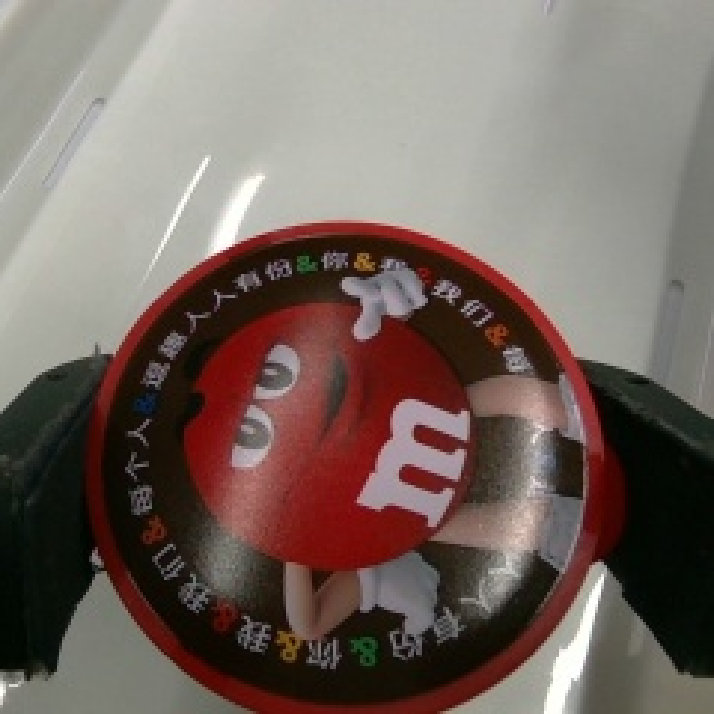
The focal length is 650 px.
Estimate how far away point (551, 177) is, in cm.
18.8
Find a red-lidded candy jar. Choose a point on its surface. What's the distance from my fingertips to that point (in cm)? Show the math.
Where the fingertips would meet: at (334, 400), depth ≈ 11.4 cm
Red-lidded candy jar: at (349, 465), depth ≈ 7.1 cm
Ahead = object depth − fingertip depth = 7.1 − 11.4 = -4.3 cm
Right of the fingertips ≈ -0.2 cm
Down from the fingertips ≈ 0.4 cm
Straight-line distance = √(ahead² + right² + down²) = √((-4.3)² + (-0.2)² + 0.4²) = 4.3 cm
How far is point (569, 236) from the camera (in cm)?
18.1
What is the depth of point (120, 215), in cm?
18.7
